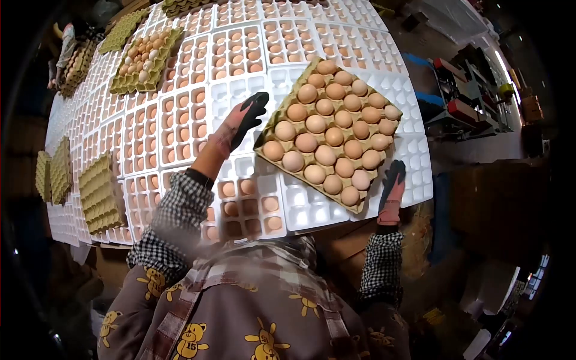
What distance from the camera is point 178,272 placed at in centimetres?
23.2

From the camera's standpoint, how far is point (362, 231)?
3.339 ft

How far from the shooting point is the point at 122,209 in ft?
1.451

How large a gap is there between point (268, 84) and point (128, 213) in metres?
0.637

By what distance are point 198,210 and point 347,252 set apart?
0.981 meters

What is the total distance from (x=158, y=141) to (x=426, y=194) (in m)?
0.918

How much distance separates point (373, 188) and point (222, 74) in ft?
1.937

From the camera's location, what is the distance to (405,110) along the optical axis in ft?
1.689

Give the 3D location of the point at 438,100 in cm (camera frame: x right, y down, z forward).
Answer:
(84.0, -43.3, 66.0)

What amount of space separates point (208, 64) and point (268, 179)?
41.8 cm

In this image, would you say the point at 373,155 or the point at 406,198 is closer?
the point at 373,155

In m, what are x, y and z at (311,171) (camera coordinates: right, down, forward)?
(0.057, -0.018, 0.380)

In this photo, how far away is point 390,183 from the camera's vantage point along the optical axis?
1.159ft

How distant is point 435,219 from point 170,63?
2.110 meters

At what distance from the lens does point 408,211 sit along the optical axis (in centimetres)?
129.3

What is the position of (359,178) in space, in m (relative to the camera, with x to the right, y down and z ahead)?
(0.162, -0.003, 0.375)

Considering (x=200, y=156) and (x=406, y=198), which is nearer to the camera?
(x=200, y=156)

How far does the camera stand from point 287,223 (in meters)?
0.506

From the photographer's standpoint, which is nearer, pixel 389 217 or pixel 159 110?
pixel 389 217

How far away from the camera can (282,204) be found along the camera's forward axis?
49.7cm

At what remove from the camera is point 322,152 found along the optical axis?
1.238 ft

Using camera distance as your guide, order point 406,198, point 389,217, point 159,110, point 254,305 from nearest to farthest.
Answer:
point 254,305
point 389,217
point 159,110
point 406,198

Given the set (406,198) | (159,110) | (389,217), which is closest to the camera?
(389,217)
